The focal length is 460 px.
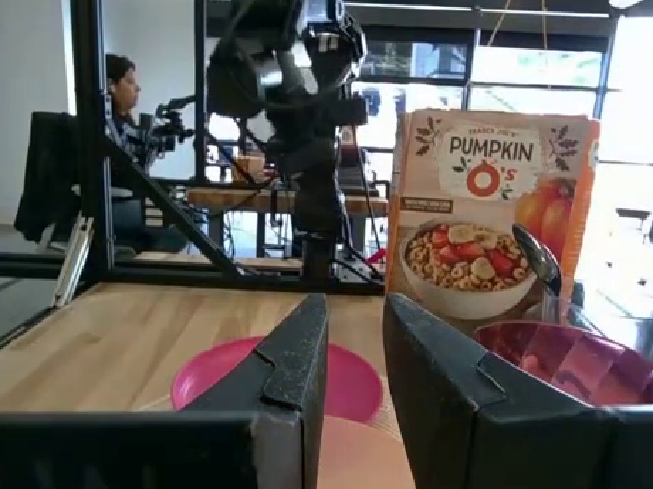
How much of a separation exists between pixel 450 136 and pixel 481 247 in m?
0.141

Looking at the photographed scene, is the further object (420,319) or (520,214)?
(520,214)

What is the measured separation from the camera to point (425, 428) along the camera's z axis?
0.262ft

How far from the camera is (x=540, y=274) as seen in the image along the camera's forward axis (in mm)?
386

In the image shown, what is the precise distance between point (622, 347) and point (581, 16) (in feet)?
17.205

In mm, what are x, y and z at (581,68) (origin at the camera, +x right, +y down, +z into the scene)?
(2483, -1715, 4475)

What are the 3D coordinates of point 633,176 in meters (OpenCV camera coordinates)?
(2.887, -0.640, 4.319)

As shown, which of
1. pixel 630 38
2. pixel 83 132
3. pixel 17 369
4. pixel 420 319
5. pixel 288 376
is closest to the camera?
pixel 288 376

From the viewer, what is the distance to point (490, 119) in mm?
551

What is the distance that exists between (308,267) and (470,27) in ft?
15.250

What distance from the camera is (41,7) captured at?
368.5cm

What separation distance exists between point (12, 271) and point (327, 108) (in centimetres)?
62.4

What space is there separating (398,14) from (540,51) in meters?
1.440

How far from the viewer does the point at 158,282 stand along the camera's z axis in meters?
0.770

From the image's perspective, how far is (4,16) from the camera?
12.084 ft

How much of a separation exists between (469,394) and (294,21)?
1.592 feet

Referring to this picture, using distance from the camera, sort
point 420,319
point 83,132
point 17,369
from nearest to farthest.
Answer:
point 420,319 < point 17,369 < point 83,132

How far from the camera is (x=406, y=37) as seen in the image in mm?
4615

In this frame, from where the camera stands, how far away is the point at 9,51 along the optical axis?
146.84 inches

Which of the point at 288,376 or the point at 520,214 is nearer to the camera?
the point at 288,376

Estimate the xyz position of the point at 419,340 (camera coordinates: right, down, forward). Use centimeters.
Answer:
(1.6, 1.7, 8.1)

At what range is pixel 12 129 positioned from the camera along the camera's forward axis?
150.89 inches

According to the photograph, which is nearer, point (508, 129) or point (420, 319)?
point (420, 319)
